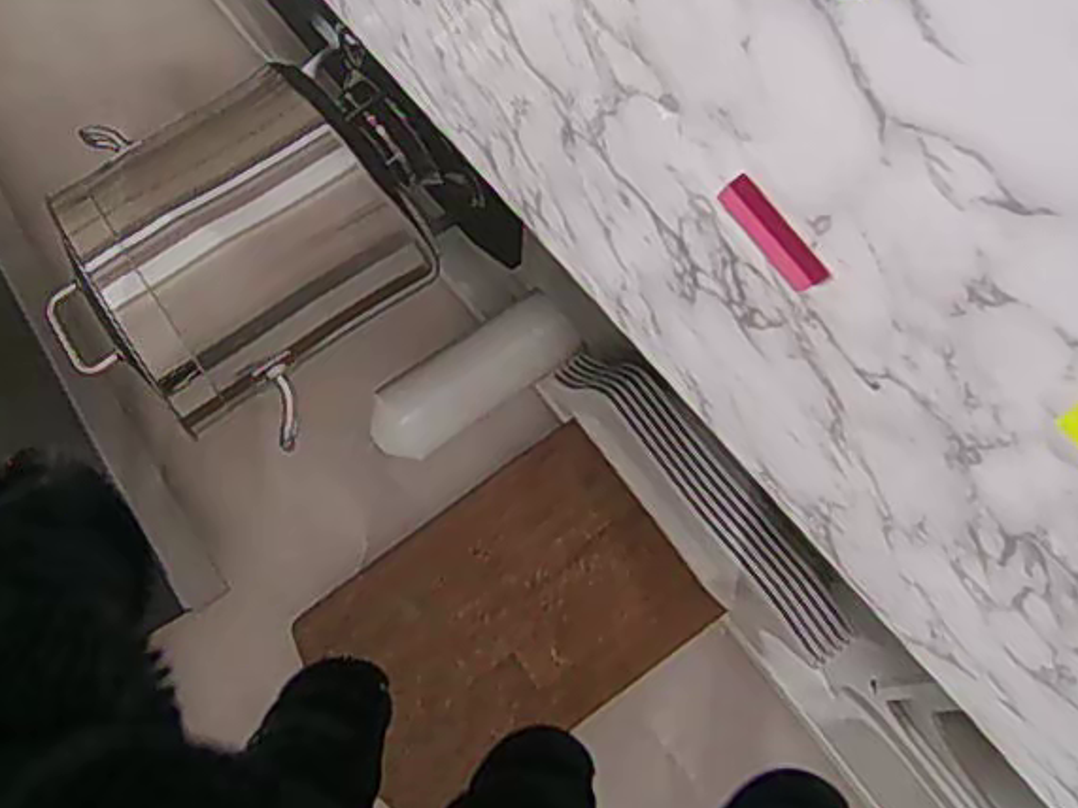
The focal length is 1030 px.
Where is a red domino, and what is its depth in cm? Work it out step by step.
Location: (767, 227)
Edge pixels: (729, 183), (814, 284)
Span in pixels = √((814 − 729)² + (284 − 183)²) = 132 px
Actual span ≈ 4.3 cm
Distance from the camera = focal length × actual span ÷ span in pixels = 1030 × 4.3 ÷ 132 = 33.6 cm
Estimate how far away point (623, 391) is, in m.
0.719
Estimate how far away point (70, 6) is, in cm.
96.5
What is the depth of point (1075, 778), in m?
0.477
